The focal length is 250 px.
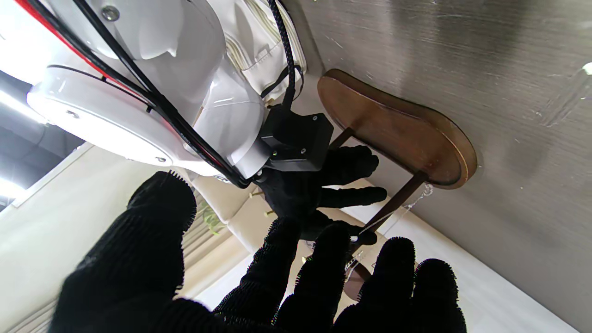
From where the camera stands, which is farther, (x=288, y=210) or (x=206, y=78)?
(x=288, y=210)

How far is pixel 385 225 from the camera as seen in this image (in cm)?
50.1

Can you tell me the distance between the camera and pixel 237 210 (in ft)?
1.89

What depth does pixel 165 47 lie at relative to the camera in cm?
12.0

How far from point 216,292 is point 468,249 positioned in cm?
46.5

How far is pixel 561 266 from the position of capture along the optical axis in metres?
0.26

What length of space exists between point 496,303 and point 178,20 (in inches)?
21.15

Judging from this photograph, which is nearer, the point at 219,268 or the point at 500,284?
the point at 500,284

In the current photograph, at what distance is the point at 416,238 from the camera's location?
472 mm

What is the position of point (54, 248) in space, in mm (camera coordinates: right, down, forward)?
(-674, 206, 715)

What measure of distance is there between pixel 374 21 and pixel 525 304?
46.1 centimetres

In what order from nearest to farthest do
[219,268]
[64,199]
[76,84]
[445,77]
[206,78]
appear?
[76,84]
[206,78]
[445,77]
[219,268]
[64,199]

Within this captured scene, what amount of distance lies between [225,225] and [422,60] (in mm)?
497

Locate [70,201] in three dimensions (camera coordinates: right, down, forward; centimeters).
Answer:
(-62.4, 7.1, 71.1)

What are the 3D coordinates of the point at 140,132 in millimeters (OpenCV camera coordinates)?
(-73, -21, 124)

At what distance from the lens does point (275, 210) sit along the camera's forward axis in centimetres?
26.2

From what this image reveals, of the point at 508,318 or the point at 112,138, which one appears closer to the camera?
the point at 112,138

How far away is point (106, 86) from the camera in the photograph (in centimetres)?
11.4

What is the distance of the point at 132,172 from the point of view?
2.462ft

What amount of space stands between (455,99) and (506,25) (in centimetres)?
7.3

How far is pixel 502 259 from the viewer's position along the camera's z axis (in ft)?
1.14

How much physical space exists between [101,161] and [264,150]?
0.74 meters

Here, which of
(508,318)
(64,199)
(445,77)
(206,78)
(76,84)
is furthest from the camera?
(64,199)
